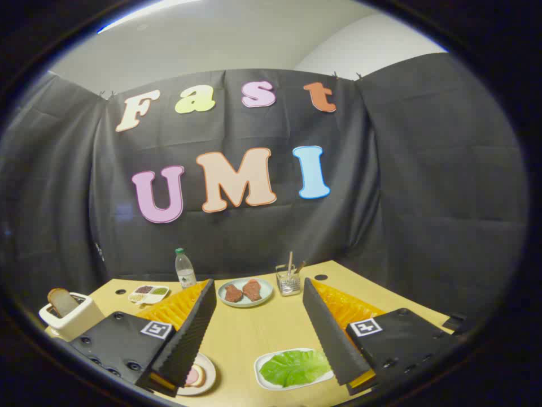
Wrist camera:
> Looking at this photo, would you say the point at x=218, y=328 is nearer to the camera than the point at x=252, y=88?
Yes.
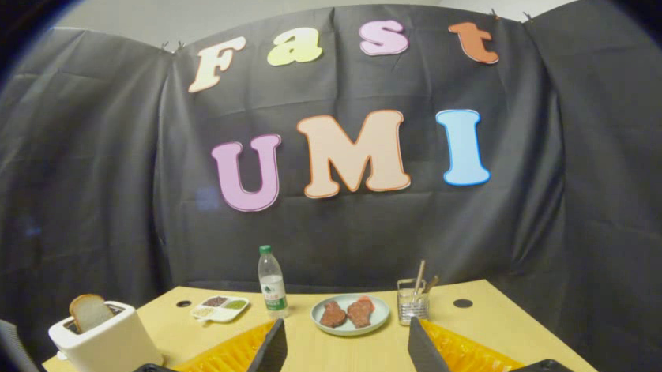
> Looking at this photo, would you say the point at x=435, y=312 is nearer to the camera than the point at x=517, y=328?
No.
